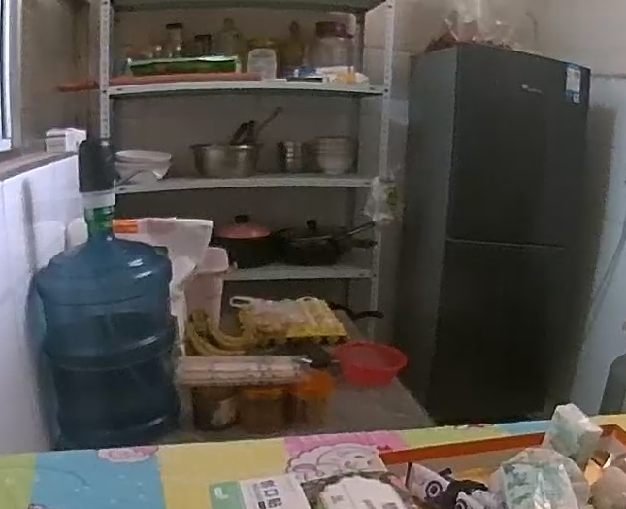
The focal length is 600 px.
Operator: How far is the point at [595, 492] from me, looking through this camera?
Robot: 0.46 m.
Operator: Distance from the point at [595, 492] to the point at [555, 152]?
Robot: 1.91 m.
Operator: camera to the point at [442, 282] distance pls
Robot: 2.17 m.
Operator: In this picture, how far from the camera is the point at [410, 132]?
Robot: 2.47 m.
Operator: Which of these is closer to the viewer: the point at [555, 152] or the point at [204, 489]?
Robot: The point at [204, 489].
